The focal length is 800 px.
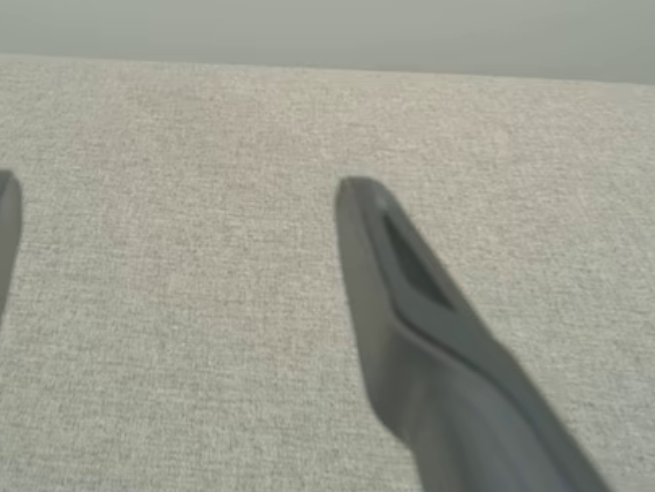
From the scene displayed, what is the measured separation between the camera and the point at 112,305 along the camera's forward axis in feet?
0.949

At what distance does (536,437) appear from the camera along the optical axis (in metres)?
0.076

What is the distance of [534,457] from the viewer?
0.075 metres

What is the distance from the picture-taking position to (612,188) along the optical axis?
15.66 inches

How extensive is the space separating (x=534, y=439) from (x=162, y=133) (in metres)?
0.329

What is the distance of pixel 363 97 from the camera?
440mm

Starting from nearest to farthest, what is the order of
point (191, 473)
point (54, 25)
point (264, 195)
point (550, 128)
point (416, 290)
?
point (416, 290) < point (191, 473) < point (264, 195) < point (550, 128) < point (54, 25)

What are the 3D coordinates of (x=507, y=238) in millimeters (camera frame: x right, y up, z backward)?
(72, 4, -354)

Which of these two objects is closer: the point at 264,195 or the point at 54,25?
the point at 264,195

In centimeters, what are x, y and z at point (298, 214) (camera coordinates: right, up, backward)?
(-1.2, 1.3, -34.6)

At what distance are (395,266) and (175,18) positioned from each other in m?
0.594

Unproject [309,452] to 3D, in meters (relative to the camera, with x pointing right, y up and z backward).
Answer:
(-0.007, -0.063, -0.261)

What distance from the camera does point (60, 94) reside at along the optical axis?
40.1cm

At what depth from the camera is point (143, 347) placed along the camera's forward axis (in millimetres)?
277

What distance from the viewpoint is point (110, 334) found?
0.279 metres

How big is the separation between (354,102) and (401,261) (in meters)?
0.350

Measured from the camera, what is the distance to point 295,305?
1.001ft

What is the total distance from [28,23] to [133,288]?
44.3 centimetres

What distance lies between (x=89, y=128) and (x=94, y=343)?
0.141 m

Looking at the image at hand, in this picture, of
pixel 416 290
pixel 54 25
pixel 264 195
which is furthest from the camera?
pixel 54 25

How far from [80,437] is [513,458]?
0.200 metres

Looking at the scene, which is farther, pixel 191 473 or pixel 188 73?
pixel 188 73

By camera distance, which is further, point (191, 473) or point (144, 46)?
point (144, 46)
